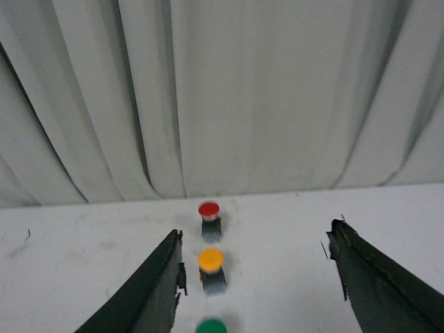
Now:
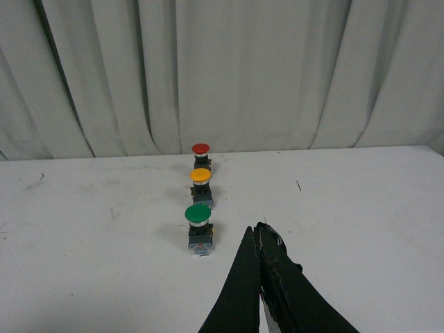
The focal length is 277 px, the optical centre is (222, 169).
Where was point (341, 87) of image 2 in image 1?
[376, 128]
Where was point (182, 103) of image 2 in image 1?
[185, 151]
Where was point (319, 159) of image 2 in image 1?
[345, 205]
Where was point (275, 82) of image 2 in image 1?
[297, 124]
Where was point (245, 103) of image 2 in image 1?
[260, 148]
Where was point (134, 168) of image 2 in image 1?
[133, 220]
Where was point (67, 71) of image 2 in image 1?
[45, 121]
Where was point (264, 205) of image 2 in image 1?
[286, 283]
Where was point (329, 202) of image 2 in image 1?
hidden
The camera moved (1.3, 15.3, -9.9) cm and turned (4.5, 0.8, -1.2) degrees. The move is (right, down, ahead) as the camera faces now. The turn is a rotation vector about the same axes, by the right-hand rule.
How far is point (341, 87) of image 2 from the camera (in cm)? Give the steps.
Same point in image 1: (376, 128)
Lens distortion: small
Corrected for the turn = (376, 128) rotated by (-4.5, -0.8, 1.2) degrees = (370, 153)
Shift in y = 153 - 87 = 66 px
Pixels from centre = 153 - 169 = -16 px
Depth = (focal length × move down - pixels from centre × move ahead) / shift = (277 × 15.3 - (-16) × (-9.9)) / 66 = (4238.1 - 158.4) / 66 = 4079.7 / 66 = 61.8 cm
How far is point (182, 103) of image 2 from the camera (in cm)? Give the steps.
Same point in image 1: (185, 151)
Lens distortion: small
Corrected for the turn = (185, 151) rotated by (-4.5, -0.8, 1.2) degrees = (181, 172)
Shift in y = 172 - 103 = 69 px
Pixels from centre = 172 - 169 = 3 px
Depth = (focal length × move down - pixels from centre × move ahead) / shift = (277 × 15.3 - 3 × (-9.9)) / 69 = (4238.1 - (-29.7)) / 69 = 4267.8 / 69 = 61.9 cm
